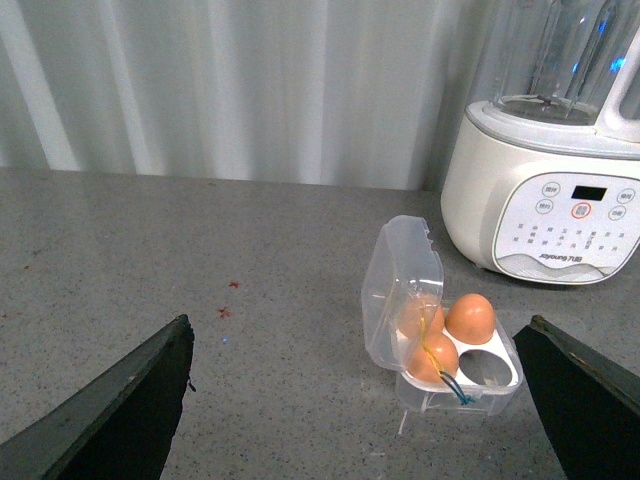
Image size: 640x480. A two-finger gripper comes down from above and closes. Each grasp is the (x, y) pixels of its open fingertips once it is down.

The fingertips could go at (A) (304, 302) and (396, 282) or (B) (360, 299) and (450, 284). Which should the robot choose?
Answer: B

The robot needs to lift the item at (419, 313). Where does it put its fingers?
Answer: [[363, 259], [448, 296]]

